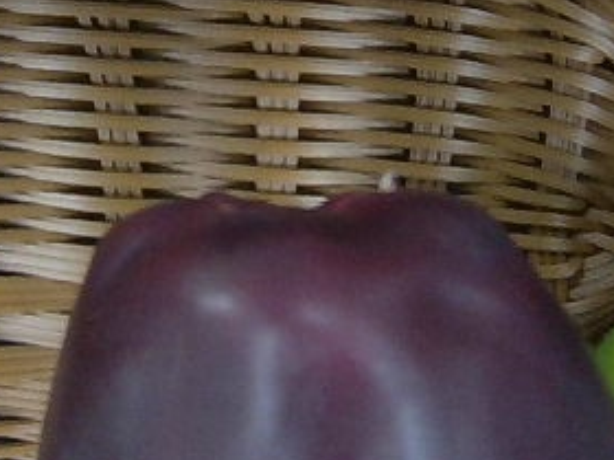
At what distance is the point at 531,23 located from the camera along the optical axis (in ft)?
0.686

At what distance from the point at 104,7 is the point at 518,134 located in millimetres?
90

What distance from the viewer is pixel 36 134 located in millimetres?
208

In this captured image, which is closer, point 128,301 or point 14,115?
point 128,301

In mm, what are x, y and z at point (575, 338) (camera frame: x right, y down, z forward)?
(38, 15, 147)

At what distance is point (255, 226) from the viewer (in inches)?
5.49

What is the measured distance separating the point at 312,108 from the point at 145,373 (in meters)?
0.095

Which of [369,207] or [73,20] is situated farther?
[73,20]

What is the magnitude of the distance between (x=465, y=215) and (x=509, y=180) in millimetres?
76

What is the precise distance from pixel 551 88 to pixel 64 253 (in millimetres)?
108

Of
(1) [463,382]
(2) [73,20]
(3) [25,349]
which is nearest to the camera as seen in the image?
(1) [463,382]

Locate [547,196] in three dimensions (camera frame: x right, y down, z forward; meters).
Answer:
(0.051, -0.007, 0.221)

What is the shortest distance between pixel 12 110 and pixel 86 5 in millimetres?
28

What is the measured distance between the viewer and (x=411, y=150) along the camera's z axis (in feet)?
0.705

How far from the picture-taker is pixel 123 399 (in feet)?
0.432

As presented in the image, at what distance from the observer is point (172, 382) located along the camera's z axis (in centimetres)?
12.9

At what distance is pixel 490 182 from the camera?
219mm

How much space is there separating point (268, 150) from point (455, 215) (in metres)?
0.071

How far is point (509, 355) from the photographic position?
134mm

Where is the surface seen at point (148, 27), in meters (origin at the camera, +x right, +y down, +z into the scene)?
(-0.032, -0.041, 0.204)

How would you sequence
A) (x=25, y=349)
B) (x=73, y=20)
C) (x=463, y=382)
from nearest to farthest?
(x=463, y=382)
(x=73, y=20)
(x=25, y=349)

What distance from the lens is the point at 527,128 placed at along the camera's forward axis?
0.711 feet

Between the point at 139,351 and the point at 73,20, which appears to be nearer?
the point at 139,351
